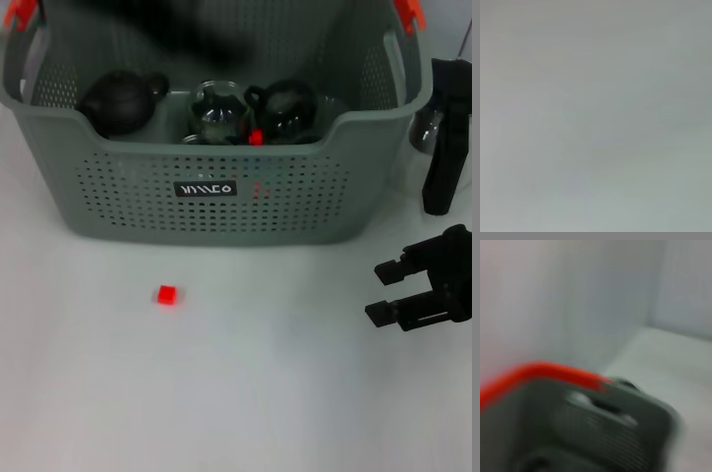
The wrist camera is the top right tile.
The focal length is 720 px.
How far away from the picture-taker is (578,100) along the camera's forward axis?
1.756 ft

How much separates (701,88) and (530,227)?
0.149 meters

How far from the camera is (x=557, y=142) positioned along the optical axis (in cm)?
50.7

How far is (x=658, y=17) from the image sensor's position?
1.908ft

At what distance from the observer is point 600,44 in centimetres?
58.3

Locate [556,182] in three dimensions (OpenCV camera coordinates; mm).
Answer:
(-26, 44, 474)

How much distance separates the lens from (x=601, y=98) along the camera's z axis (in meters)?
0.527

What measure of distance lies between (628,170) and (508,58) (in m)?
0.203

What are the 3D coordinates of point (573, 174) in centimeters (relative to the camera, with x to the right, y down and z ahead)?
(-1.5, 3.8, 47.5)

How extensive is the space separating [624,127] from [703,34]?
0.345 ft

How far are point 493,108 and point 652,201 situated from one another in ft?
0.616

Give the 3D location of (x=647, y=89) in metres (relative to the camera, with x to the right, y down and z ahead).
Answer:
(0.036, -0.019, 0.514)

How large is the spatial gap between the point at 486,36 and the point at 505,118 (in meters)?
0.134

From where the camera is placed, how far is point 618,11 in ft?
2.007

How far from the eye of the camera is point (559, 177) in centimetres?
47.7

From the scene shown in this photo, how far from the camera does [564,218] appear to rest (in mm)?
445

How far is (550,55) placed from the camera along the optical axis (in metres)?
0.598
